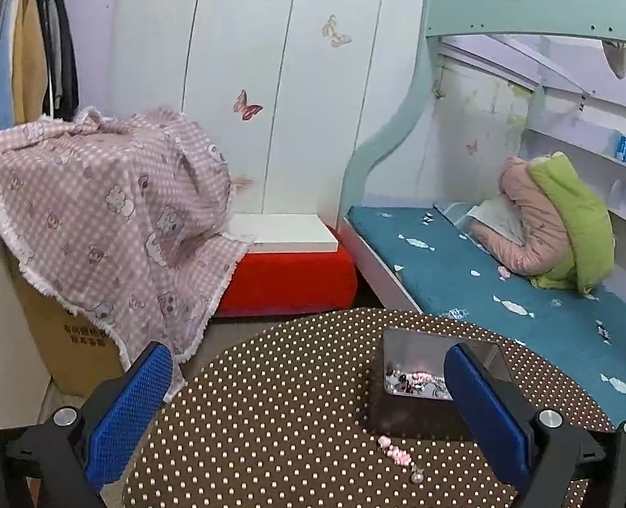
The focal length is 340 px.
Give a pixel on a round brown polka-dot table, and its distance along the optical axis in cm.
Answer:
(263, 476), 24.6 cm

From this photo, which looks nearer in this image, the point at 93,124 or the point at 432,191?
the point at 93,124

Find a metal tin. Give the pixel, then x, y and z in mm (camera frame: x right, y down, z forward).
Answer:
(411, 418), at (92, 153, 283)

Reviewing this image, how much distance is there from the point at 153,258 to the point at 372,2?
54.82 inches

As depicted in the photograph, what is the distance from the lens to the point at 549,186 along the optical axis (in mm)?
1181

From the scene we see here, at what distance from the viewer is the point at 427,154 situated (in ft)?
5.430

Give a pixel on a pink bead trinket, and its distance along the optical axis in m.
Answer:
[398,455], 0.274 m

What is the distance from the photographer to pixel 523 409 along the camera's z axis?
70 millimetres

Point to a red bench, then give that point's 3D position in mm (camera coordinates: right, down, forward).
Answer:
(291, 276), at (-84, 87, 1362)

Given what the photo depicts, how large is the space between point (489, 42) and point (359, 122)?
34.58 inches

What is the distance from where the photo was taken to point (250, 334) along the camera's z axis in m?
1.394

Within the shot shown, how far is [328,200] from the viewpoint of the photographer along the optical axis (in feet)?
5.400

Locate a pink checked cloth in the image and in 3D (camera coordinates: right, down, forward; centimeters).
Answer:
[107, 220], at (-45.8, -7.4, 66.6)

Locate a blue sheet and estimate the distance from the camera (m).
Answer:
(503, 292), 1.141 m

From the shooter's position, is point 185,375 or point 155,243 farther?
point 185,375

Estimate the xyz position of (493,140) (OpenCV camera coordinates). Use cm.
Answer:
(104.3, -65.1, 170.7)

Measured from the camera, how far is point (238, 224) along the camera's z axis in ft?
4.708

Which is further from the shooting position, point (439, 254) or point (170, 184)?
point (439, 254)

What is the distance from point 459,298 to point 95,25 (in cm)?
170.5

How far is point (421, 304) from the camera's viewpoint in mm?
1053

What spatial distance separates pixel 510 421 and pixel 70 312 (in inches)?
40.31

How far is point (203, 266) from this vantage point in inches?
47.28

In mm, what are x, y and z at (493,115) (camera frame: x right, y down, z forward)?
(1024, -778, 1629)
